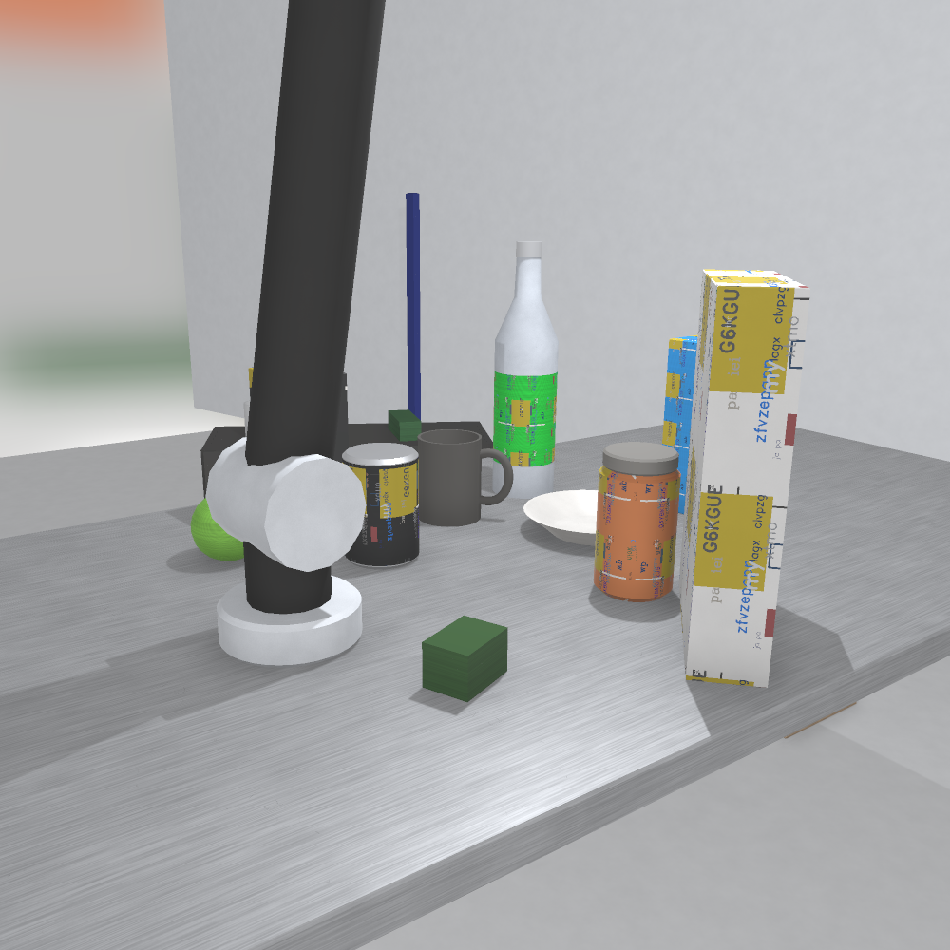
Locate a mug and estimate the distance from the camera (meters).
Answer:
(455, 477), 1.001 meters

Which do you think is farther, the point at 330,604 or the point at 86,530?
the point at 86,530

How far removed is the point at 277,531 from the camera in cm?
66.5

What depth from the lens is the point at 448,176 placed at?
452.6cm

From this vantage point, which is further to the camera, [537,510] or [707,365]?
[537,510]

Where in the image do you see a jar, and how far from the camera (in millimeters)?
(636,521), 797 millimeters

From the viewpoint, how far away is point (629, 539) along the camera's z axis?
80.3 cm

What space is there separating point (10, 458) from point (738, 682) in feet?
16.339

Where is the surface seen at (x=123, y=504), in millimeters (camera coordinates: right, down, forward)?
(-1578, 134, 4142)

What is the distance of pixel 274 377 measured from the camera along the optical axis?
672 millimetres

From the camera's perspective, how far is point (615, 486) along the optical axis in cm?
79.9

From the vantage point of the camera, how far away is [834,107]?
3.412 meters

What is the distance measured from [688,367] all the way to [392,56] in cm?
410.4

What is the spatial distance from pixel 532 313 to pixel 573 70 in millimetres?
3349

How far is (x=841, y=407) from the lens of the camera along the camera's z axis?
3.628 m

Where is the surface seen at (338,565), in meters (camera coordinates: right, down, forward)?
(-0.133, 0.089, 0.901)

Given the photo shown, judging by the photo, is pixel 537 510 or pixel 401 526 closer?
pixel 401 526

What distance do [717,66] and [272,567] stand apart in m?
3.560

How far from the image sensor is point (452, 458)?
0.994 m
